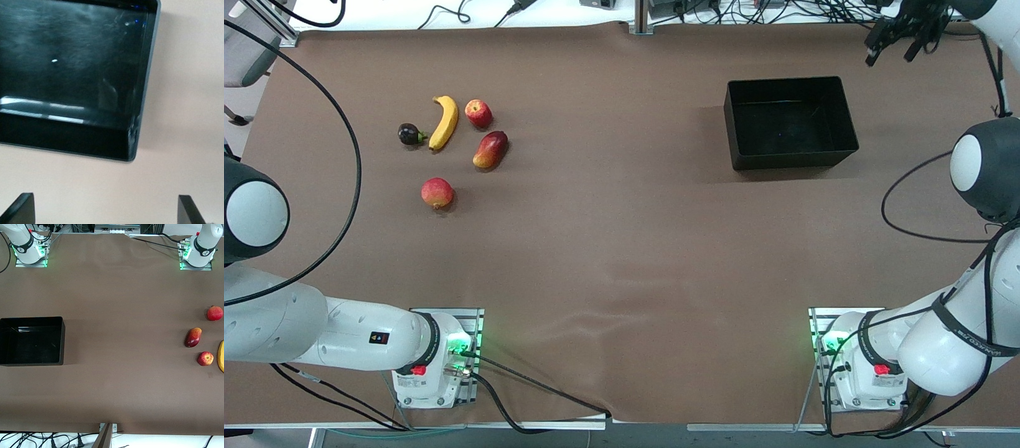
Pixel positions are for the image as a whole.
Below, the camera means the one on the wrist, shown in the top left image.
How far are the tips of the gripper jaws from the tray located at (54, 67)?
328 mm.

